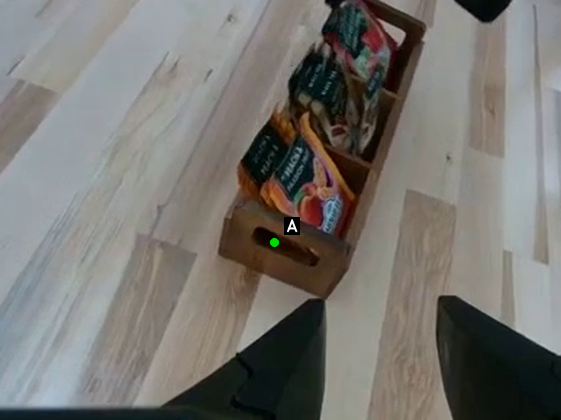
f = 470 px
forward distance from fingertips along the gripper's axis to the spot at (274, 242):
171 mm
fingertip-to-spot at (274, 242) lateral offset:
left by 52 mm
